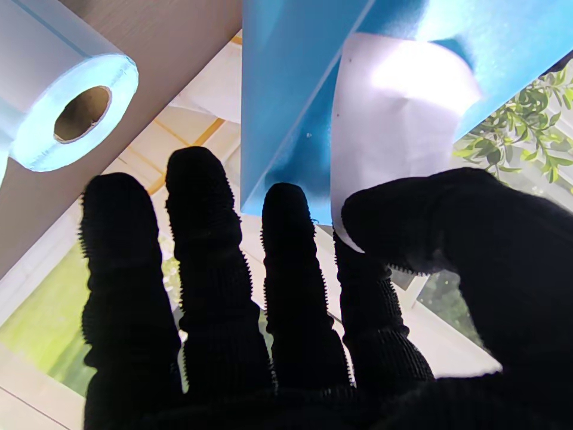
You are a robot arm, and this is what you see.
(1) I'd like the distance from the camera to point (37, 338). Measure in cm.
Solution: 40.0 cm
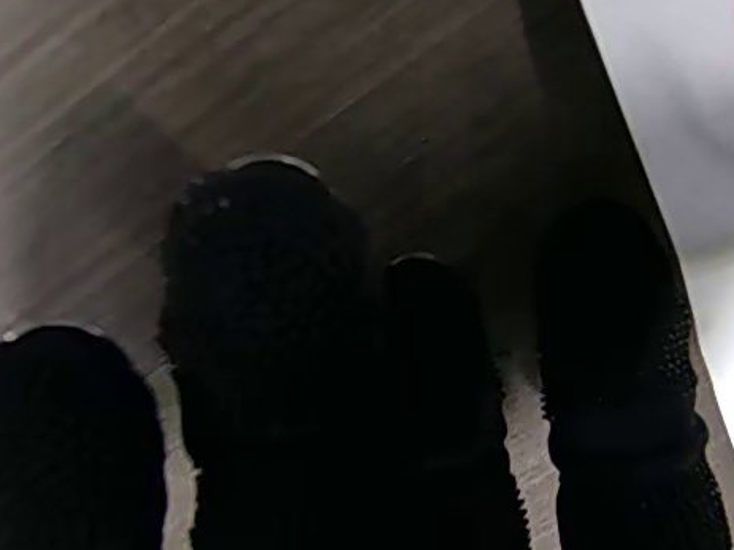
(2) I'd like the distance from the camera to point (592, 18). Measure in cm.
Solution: 9.3 cm
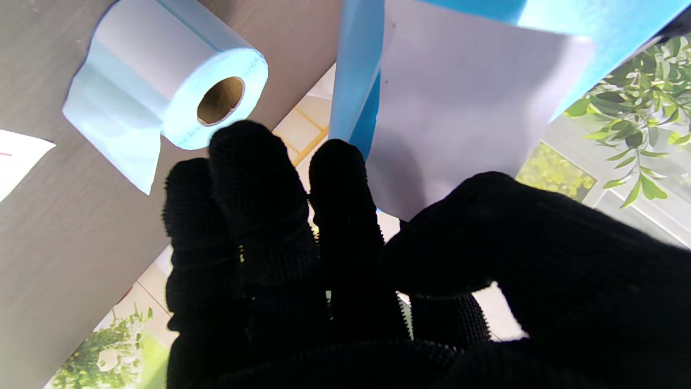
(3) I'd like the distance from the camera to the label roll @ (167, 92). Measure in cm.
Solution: 16.3 cm
